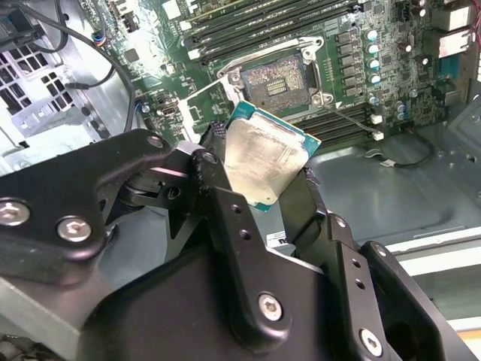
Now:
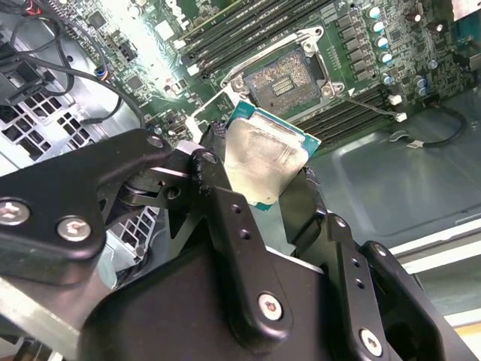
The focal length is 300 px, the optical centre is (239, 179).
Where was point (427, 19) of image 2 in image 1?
[415, 52]
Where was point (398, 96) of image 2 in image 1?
[379, 116]
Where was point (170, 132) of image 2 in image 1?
[158, 112]
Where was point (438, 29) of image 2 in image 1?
[423, 62]
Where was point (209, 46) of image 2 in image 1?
[213, 34]
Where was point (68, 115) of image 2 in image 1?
[53, 75]
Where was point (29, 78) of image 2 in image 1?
[21, 28]
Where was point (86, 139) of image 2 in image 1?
[68, 103]
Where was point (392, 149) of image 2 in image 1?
[367, 164]
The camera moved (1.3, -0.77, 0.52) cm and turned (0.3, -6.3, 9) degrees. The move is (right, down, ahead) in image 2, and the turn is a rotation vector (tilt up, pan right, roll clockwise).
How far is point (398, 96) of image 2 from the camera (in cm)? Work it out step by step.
In image 1: (379, 116)
Lens distortion: small
Corrected for the turn = (379, 116) rotated by (-0.3, 6.3, -9) degrees = (409, 89)
Shift in x = 409 - 398 = 11 px
Pixels from centre = 409 - 239 = 170 px
Depth = (focal length * move right - pixels from centre * move ahead) / shift = (300 * 1.3 - 170 * 0.52) / 11 = (390 - 88.4) / 11 = 301.6 / 11 = 27.4 cm
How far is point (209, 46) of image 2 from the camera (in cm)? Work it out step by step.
In image 1: (213, 34)
Lens distortion: small
Corrected for the turn = (213, 34) rotated by (-0.3, 6.3, -9) degrees = (224, 40)
Shift in x = 224 - 209 = 15 px
Pixels from centre = 224 - 239 = -15 px
Depth = (focal length * move right - pixels from centre * move ahead) / shift = (300 * 1.3 - (-15) * 0.52) / 15 = (390 - (-7.8)) / 15 = 397.8 / 15 = 26.5 cm
